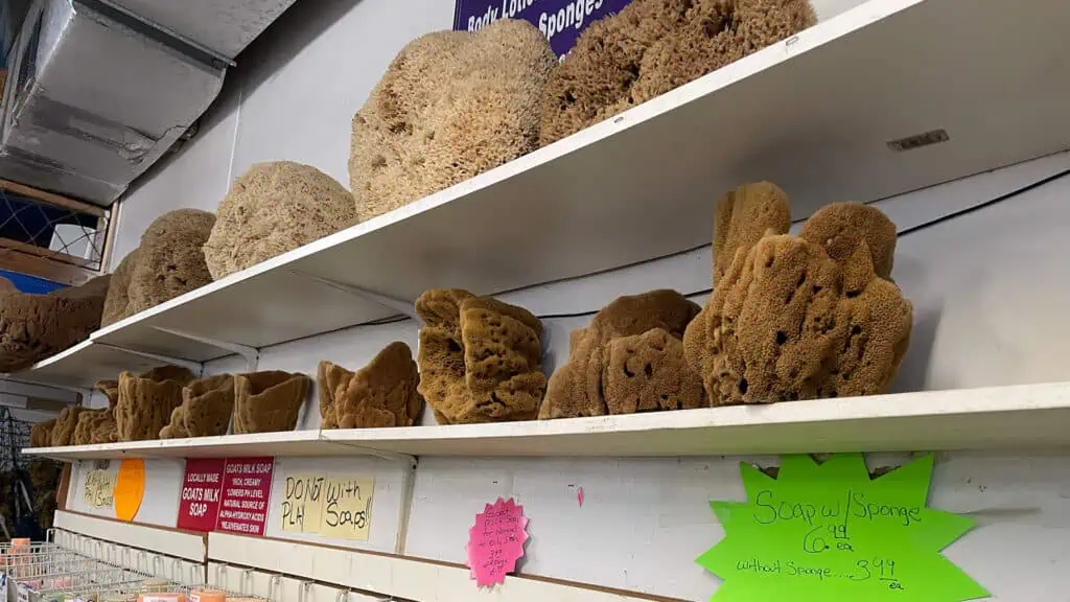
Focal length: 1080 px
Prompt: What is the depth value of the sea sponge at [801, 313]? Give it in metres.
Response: roughly 0.858 metres

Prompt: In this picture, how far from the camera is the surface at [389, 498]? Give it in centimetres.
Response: roughly 146.2 centimetres

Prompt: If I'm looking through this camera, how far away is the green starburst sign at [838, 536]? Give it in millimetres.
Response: roughly 979 millimetres

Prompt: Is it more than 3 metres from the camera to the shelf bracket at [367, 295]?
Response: no

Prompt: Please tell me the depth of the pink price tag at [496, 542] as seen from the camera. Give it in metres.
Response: roughly 1.264 metres

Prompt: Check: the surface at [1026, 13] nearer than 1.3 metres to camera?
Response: yes

